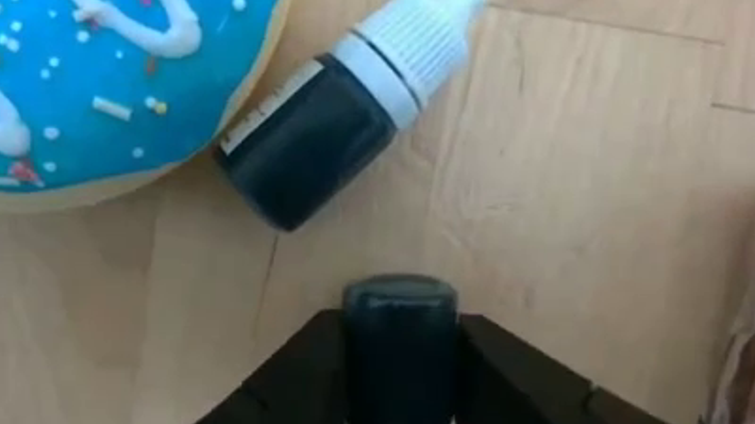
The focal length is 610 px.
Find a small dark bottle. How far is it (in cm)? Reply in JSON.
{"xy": [321, 129], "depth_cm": 8.7}
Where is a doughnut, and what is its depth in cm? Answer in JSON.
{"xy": [19, 85], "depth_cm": 7.2}
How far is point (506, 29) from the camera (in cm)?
10.3
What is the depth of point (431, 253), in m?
0.11
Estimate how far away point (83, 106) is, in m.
0.07
